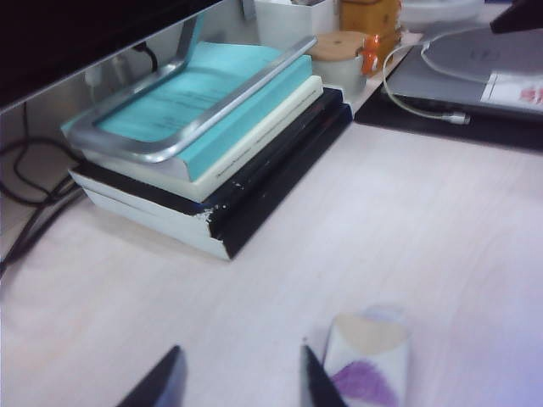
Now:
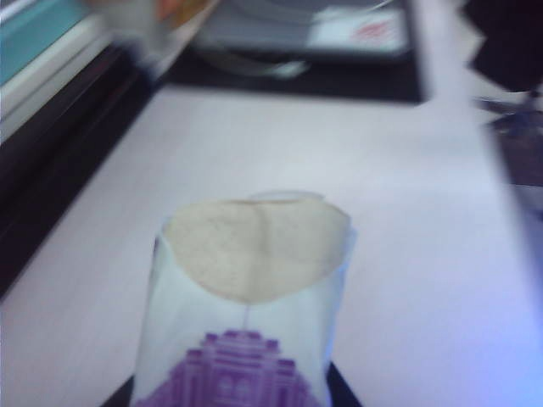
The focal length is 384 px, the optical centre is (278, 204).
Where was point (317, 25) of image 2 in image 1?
[490, 85]
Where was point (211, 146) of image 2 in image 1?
[384, 168]
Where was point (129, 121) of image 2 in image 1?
[328, 144]
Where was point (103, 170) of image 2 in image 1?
[309, 174]
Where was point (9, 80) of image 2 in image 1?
[272, 110]
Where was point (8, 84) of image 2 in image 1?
[271, 112]
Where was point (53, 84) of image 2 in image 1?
[292, 115]
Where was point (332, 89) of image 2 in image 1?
[491, 138]
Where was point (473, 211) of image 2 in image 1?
out of view
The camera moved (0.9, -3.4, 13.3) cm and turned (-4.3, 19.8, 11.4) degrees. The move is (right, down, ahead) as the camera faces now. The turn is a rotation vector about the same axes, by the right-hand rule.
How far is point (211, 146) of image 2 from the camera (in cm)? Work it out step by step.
In image 1: (384, 168)
Lens distortion: small
With the camera's turn undone = (384, 168) rotated by (4.3, -19.8, -11.4) degrees = (238, 133)
Parallax in x = 238 - 211 = 27 px
Pixels from centre = 238 - 278 = -40 px
Depth = (focal length * move right - pixels from centre * move ahead) / parallax = (384 * 0.9 - (-40) * 13.3) / 27 = (345.6 - (-532)) / 27 = 877.6 / 27 = 32.5 cm
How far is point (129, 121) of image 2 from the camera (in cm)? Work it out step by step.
In image 1: (328, 144)
Lens distortion: small
With the camera's turn undone = (328, 144) rotated by (4.3, -19.8, -11.4) degrees = (178, 117)
Parallax in x = 178 - 129 = 49 px
Pixels from centre = 178 - 278 = -100 px
Depth = (focal length * move right - pixels from centre * move ahead) / parallax = (384 * 0.9 - (-100) * 13.3) / 49 = (345.6 - (-1330)) / 49 = 1675.6 / 49 = 34.2 cm
